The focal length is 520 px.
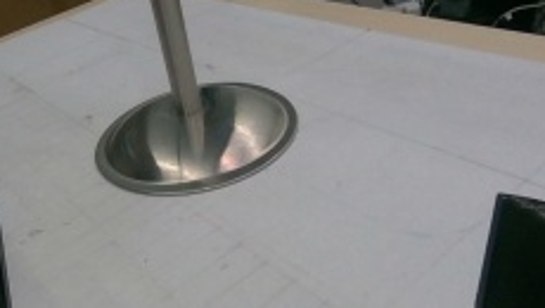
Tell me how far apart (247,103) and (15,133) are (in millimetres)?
201

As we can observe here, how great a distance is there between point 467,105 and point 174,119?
0.650ft

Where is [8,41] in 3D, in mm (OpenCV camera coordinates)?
(-338, -146, 627)

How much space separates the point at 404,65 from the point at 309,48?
8.9 centimetres

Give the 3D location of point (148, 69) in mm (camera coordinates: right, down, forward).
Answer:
(-119, -80, 487)

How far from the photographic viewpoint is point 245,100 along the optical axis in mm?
390

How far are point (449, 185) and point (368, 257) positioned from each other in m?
0.070

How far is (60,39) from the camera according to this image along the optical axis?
60.7 centimetres

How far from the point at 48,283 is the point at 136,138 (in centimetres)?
13.4

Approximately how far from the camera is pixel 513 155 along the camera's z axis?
1.031ft

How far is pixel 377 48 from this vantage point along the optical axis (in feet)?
1.509

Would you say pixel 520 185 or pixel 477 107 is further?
pixel 477 107

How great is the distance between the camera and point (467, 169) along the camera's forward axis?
1.009 ft

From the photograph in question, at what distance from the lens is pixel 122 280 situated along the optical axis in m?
0.258

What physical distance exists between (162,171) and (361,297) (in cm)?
15.4

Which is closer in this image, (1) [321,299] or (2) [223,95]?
(1) [321,299]

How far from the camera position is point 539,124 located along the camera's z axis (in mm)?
338

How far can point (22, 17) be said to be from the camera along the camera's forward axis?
1.817m

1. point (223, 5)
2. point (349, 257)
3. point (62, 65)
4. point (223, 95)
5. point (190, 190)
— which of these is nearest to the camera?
point (349, 257)

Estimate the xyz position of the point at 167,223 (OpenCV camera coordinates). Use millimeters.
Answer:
(-62, 41, 293)

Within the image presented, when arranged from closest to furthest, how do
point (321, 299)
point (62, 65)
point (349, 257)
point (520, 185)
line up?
1. point (321, 299)
2. point (349, 257)
3. point (520, 185)
4. point (62, 65)

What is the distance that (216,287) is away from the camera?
0.249 m

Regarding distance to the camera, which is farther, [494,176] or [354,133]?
[354,133]
